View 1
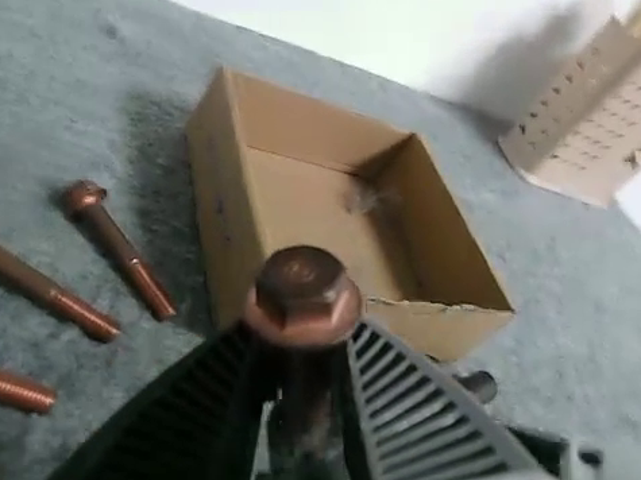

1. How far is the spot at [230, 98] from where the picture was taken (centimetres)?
32.8cm
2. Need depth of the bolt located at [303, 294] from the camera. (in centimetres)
11.1cm
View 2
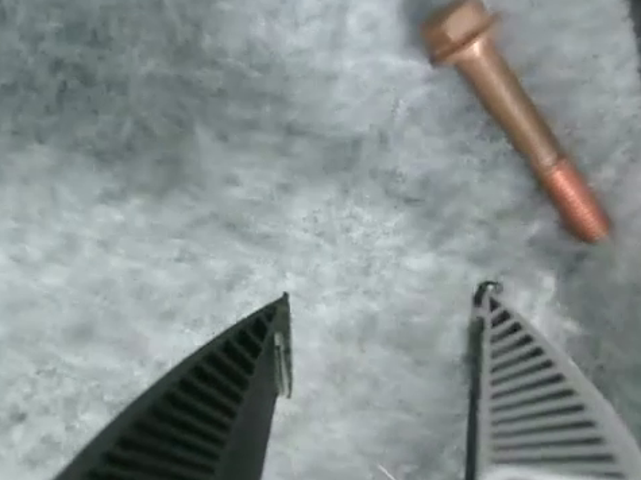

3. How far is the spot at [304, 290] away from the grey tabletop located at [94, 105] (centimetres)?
7.6cm
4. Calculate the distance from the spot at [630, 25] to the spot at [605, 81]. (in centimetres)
1.7cm
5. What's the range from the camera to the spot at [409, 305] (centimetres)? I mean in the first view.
29.9cm
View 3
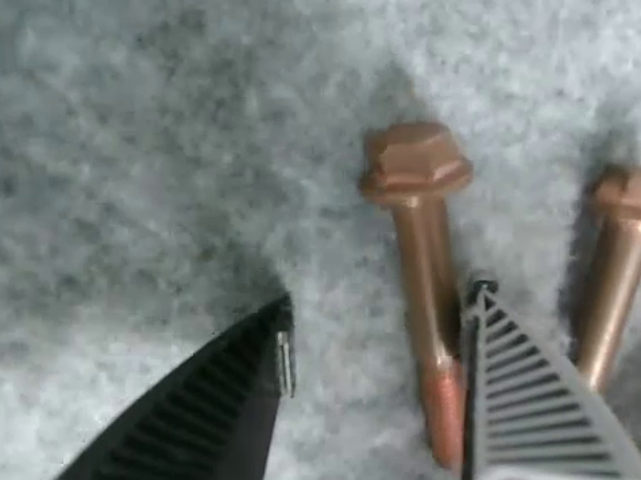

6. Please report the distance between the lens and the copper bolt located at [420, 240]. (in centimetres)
12.5cm
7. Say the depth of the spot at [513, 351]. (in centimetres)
10.7cm
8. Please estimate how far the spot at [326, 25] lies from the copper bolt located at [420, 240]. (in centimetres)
4.7cm
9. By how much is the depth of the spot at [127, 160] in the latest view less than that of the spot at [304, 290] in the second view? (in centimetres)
5.8cm
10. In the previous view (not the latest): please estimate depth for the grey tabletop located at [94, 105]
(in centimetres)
16.1cm
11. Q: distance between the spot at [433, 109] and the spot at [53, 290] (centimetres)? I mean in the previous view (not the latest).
11.6cm
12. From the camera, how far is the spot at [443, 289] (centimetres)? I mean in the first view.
38.0cm
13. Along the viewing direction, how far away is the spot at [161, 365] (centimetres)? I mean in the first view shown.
25.9cm
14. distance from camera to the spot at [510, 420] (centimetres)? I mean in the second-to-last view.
8.9cm
